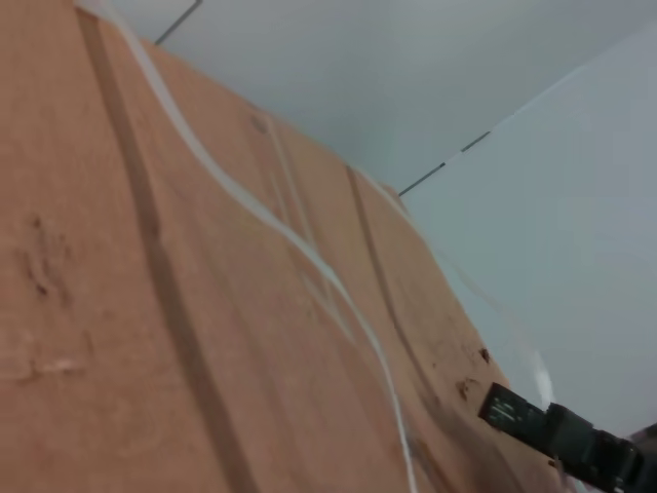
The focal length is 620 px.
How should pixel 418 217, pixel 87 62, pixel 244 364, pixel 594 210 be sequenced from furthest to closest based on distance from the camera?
pixel 418 217, pixel 594 210, pixel 87 62, pixel 244 364

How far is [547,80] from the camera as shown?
0.75 meters

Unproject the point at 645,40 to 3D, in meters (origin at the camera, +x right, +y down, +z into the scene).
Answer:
(0.360, -0.233, 0.702)

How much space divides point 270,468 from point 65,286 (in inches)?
3.02

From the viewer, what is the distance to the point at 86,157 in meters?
0.20

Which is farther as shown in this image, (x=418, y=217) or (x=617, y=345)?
(x=418, y=217)

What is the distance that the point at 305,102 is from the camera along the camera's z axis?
70.3 cm

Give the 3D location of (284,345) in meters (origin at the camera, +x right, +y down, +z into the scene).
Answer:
(-0.013, 0.035, 0.226)

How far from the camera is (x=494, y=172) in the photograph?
0.78 metres

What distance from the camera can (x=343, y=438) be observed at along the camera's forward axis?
223 millimetres

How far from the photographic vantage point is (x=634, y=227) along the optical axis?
689mm

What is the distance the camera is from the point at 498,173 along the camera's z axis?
77.4cm

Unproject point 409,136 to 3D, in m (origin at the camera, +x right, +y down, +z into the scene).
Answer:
(0.108, -0.140, 0.771)

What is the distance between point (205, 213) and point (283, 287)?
4.4 cm

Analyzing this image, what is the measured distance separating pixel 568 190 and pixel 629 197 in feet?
0.21

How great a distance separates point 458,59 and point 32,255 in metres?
0.63

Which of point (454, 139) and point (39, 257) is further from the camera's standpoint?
point (454, 139)

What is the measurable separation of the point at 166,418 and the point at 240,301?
0.07 m

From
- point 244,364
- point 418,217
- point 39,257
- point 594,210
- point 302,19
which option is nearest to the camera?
point 39,257

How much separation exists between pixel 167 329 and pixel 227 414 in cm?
3.0

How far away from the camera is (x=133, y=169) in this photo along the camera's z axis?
0.21m

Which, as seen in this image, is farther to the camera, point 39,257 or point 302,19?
point 302,19

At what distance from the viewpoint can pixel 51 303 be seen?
15.2 centimetres
